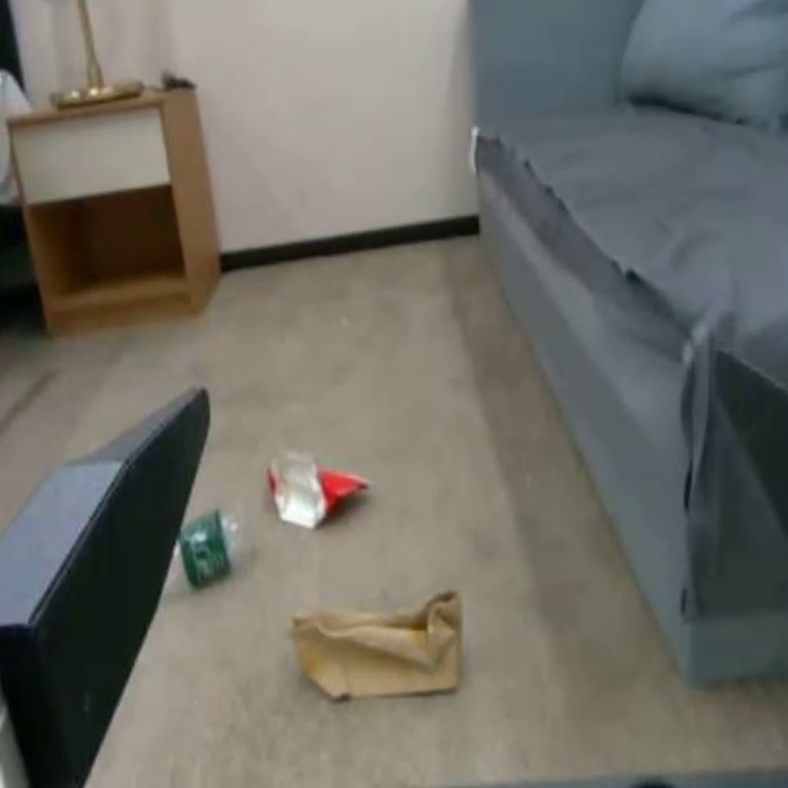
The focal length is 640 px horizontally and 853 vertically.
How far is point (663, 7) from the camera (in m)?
1.495
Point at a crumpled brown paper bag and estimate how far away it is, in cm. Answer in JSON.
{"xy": [381, 646], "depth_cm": 66.1}
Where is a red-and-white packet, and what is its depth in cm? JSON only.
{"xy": [312, 487], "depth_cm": 91.6}
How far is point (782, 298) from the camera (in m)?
0.517
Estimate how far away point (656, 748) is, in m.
0.583
